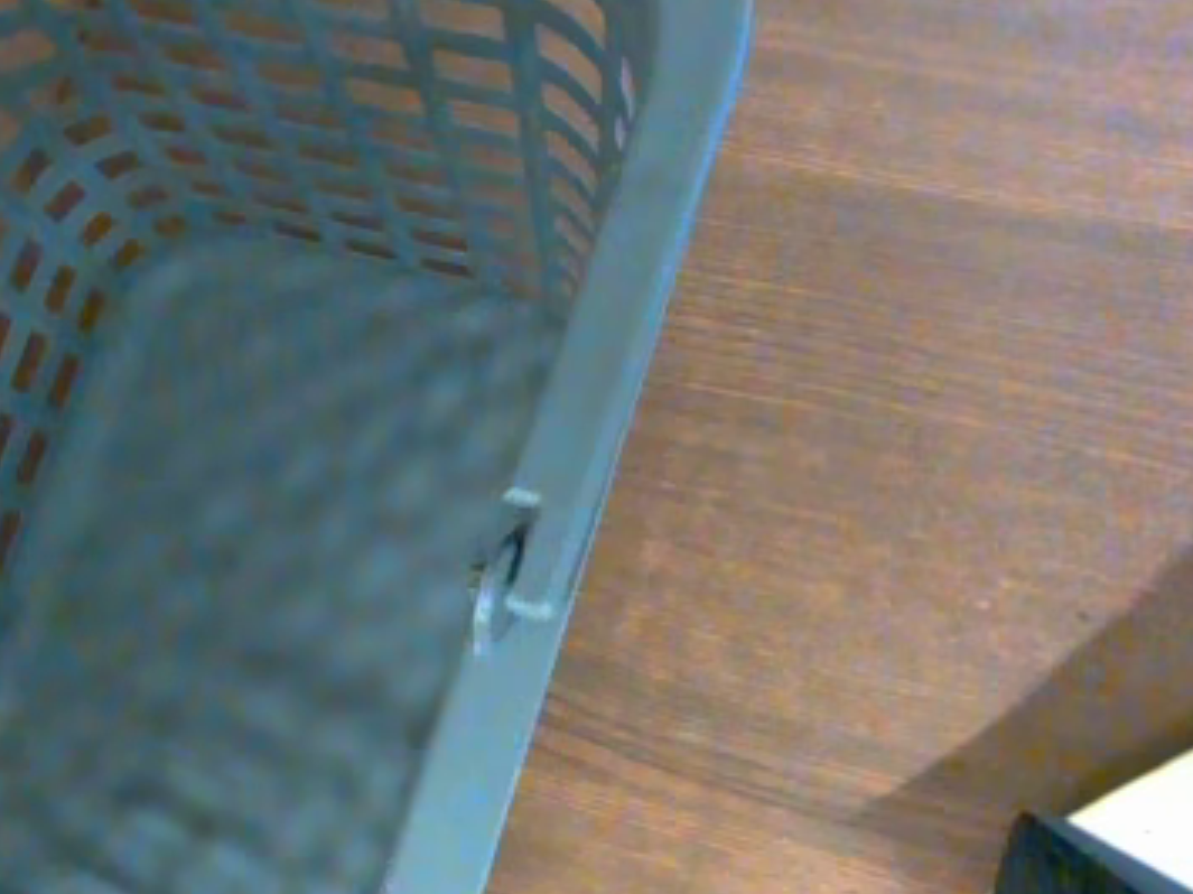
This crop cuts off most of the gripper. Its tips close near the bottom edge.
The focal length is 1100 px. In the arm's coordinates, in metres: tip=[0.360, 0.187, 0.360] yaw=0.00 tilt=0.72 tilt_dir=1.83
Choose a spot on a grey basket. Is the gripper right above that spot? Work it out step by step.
Grey basket: pixel (38, 253)
Spot straight below the gripper: (648, 785)
Error right in the picture ~ -0.242 m
Error up in the picture ~ 0.213 m
Picture right, in the arm's axes = (cos(yaw), sin(yaw)) = (cos(0.00), sin(0.00)) = (1.000, 0.000)
Picture up, in the arm's axes = (-sin(yaw), cos(yaw)) = (0.000, 1.000)
Move = error right * picture right + error up * picture up = -0.242 * (1.000, 0.000) + 0.213 * (0.000, 1.000) = (-0.242, 0.213) m
New position = tip + move = (0.360, 0.187) + (-0.242, 0.213) = (0.118, 0.400) m
Distance to move = sqrt((-0.242)**2 + 0.213**2) = 0.322 m
Lined up (within 0.02 m)? 0.322 >= 0.02, so no
